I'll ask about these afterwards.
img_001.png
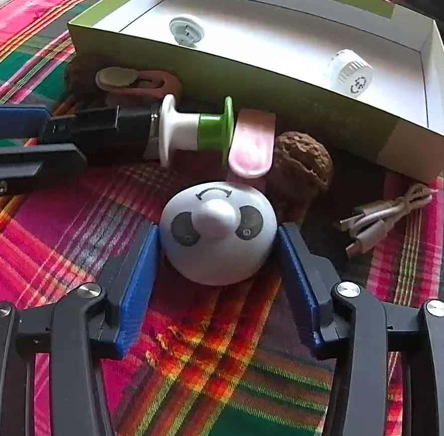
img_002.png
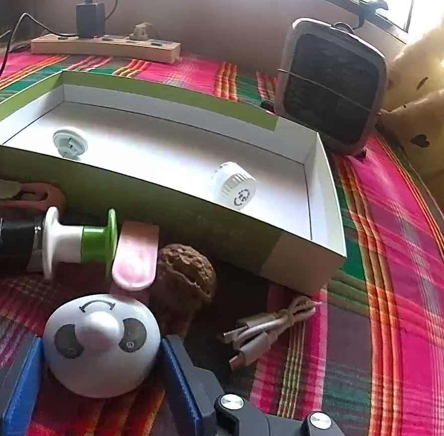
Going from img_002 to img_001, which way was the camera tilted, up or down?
Down.
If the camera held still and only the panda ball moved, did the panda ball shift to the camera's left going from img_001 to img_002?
Yes.
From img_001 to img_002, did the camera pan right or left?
Right.
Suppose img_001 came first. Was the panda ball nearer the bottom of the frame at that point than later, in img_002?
No.
